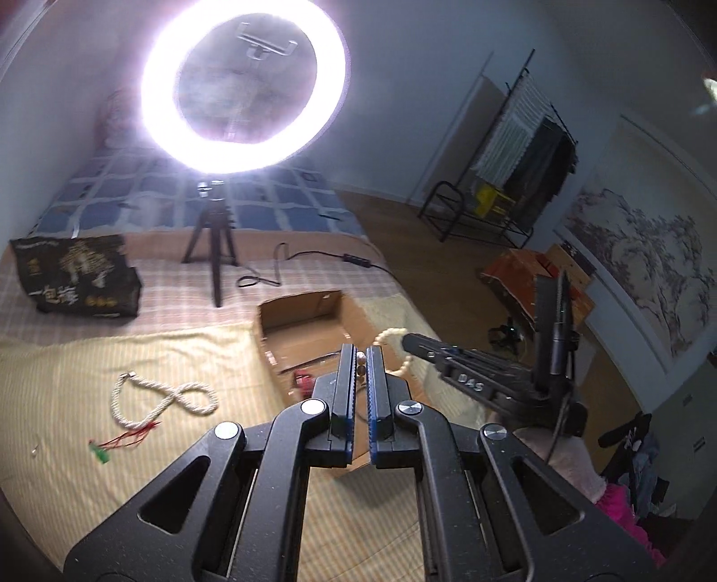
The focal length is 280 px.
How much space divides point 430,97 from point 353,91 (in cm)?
60.9

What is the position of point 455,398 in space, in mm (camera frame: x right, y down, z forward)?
(184, 220, 469)

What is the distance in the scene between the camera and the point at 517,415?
14.4 cm

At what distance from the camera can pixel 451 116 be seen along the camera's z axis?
179.5cm

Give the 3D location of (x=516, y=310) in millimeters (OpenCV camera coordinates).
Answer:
(996, 174, 1549)

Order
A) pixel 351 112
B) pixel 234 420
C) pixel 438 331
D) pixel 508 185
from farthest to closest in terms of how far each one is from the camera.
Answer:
pixel 508 185
pixel 351 112
pixel 438 331
pixel 234 420

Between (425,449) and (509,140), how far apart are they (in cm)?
224.8

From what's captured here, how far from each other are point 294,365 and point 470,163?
1881 millimetres

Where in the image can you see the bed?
(67, 381)

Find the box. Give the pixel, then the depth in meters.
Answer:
(300, 314), 0.451 meters

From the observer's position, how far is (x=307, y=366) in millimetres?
401

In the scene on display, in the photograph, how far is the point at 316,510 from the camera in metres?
0.247

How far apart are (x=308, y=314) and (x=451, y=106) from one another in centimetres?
205.4

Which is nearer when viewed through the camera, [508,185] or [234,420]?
[234,420]

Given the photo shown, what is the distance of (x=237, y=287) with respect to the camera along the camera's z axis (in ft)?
1.535

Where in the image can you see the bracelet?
[395,336]

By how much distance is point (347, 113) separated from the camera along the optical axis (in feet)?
4.987

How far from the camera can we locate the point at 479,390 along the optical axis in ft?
0.547

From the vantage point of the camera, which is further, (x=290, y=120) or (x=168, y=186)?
(x=168, y=186)

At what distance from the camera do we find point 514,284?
1554 mm
